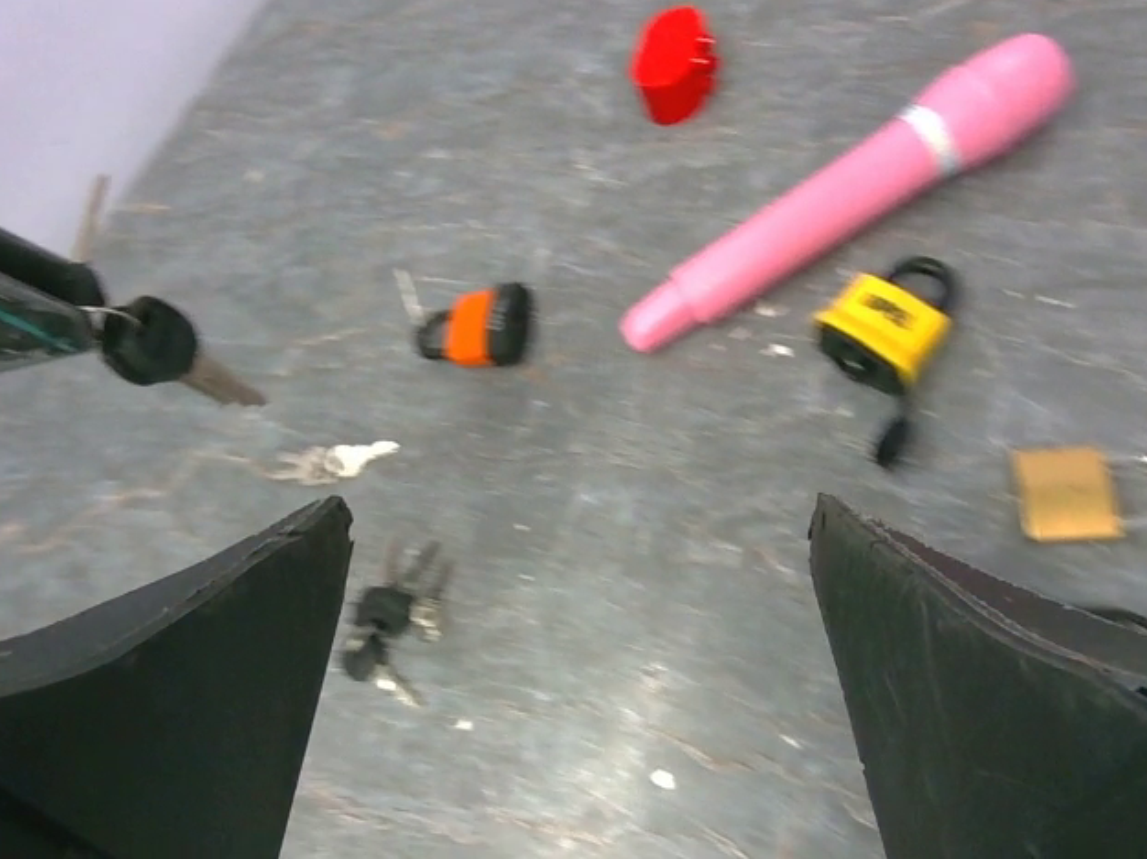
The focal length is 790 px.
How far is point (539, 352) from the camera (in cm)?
44.2
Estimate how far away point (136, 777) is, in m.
0.079
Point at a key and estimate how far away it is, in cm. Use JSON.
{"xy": [152, 354], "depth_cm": 26.7}
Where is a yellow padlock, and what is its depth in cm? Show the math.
Pixel: (882, 326)
Opposite edges: (817, 328), (922, 367)
Span in pixels = sqrt((922 - 817)^2 + (367 - 328)^2) = 112 px
Physical span: about 4.7 cm
Depth = focal length * physical span / span in pixels = 790 * 4.7 / 112 = 33.2 cm
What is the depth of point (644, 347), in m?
0.402
